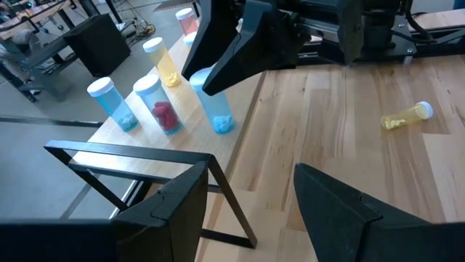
(1) To centre the yellow bottle at (154, 46) by trimming the frame, which side should I trim, left or right?
Solution: right
(2) Would a small rightward step of the gripper, as seen by the wrist camera, shrink its side-to-side gap to the yellow bottle at (154, 46)?
Solution: no
